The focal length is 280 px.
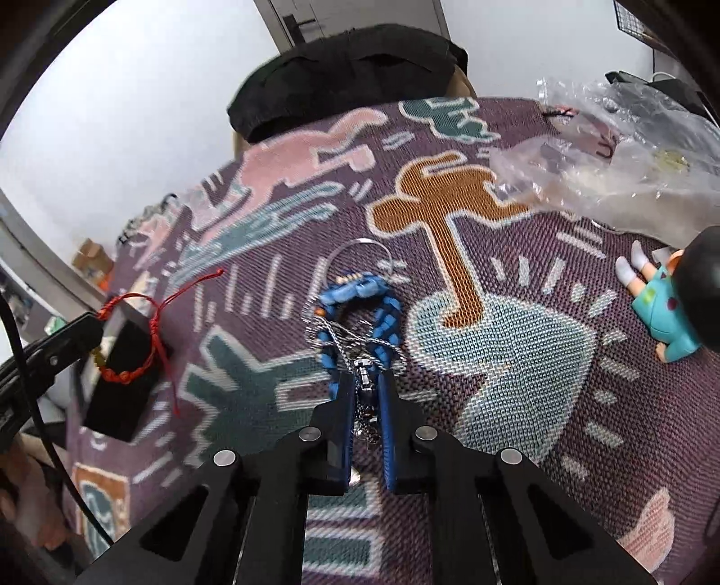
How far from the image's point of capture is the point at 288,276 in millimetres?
210

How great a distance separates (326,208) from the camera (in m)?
0.241

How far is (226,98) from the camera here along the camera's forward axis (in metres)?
1.038

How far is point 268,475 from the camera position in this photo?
0.199 feet

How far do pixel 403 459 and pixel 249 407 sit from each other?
0.125 meters

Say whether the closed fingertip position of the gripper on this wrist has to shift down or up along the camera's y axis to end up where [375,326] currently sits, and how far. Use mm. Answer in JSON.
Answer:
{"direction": "up", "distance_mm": 27}

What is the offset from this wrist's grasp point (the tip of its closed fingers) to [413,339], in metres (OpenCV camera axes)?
(0.026, -0.020, 0.024)

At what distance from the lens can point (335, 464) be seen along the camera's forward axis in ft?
0.226

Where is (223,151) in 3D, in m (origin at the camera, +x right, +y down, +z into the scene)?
(-0.842, -0.945, 1.301)

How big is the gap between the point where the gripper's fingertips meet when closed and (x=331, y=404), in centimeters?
3.7

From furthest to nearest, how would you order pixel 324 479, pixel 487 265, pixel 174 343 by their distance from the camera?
pixel 174 343 > pixel 487 265 > pixel 324 479

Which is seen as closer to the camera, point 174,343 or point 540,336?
point 540,336

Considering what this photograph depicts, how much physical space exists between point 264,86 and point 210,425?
58.3 cm

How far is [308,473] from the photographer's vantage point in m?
0.066

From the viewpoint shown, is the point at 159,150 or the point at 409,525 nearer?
the point at 409,525

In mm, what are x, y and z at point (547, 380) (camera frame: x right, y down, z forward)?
(95, 36, 117)

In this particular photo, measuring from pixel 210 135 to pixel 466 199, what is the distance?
1.669 meters

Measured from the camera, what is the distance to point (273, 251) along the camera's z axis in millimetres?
233

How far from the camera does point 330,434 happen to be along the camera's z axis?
8.0 cm

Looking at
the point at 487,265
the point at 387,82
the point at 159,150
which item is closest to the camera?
the point at 487,265

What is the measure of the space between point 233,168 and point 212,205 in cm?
6.4

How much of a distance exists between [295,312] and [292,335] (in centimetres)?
1.8

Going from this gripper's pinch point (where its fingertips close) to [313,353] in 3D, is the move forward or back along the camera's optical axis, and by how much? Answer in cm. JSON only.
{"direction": "forward", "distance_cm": 3.9}

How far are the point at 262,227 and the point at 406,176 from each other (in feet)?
0.492

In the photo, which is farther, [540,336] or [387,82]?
[387,82]

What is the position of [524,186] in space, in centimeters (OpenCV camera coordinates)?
(10.9, -8.4, 15.2)

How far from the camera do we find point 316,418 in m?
0.088
